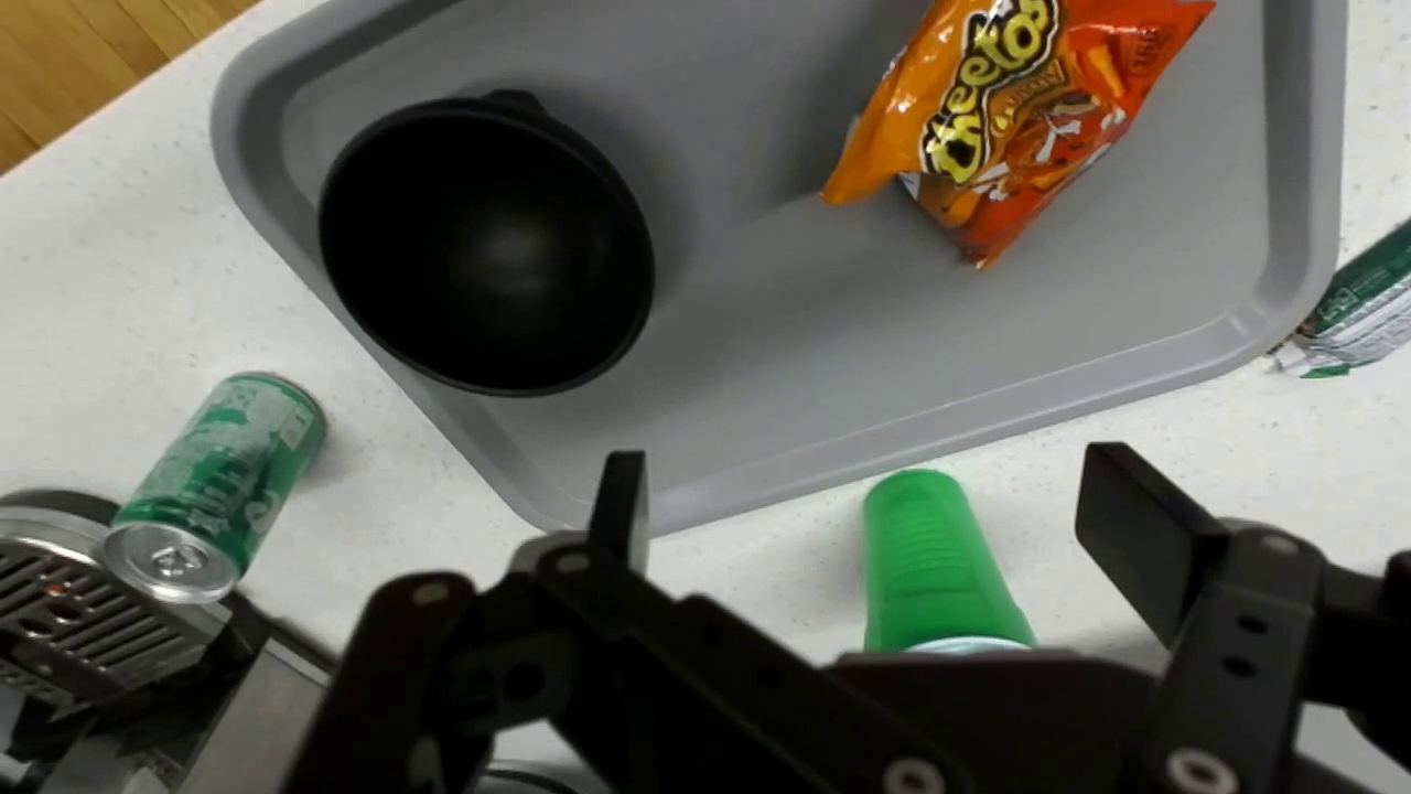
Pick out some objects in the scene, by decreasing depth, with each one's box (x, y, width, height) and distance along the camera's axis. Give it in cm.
1. gray tray: [212, 0, 1134, 533], 39.4 cm
2. green plastic cup: [863, 470, 171, 183], 38.2 cm
3. black bowl: [319, 92, 335, 304], 34.8 cm
4. green soda can: [101, 373, 225, 230], 34.3 cm
5. orange Cheetos bag: [822, 0, 393, 268], 27.1 cm

